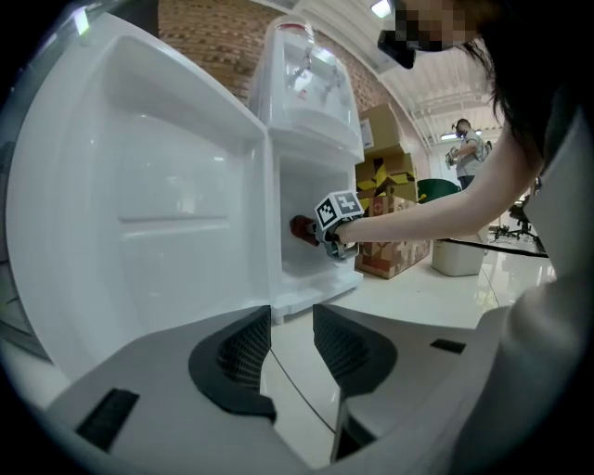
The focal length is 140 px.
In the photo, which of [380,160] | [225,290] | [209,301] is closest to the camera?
[209,301]

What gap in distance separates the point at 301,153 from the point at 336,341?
340 mm

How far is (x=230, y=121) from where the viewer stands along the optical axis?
0.154 m

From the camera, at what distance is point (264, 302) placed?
25.0cm

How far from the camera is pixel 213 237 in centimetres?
17.3

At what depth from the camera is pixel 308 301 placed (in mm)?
300

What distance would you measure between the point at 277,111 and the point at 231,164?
0.148 metres

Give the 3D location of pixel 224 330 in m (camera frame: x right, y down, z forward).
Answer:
(-0.039, 0.050, 0.062)

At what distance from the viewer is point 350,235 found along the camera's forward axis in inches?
11.54

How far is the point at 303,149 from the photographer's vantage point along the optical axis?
290 millimetres

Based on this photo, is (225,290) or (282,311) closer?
(225,290)

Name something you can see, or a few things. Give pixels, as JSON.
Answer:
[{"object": "ceiling lights", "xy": [379, 9]}, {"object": "bare brick wall", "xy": [204, 46]}]

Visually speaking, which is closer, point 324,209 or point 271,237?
point 271,237

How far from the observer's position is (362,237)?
0.275 meters

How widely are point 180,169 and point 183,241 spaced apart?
7.9cm

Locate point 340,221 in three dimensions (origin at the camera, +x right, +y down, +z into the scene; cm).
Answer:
(9.2, -3.4, 29.2)

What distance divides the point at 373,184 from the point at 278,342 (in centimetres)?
74.1

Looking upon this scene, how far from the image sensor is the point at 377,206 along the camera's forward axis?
0.478 metres
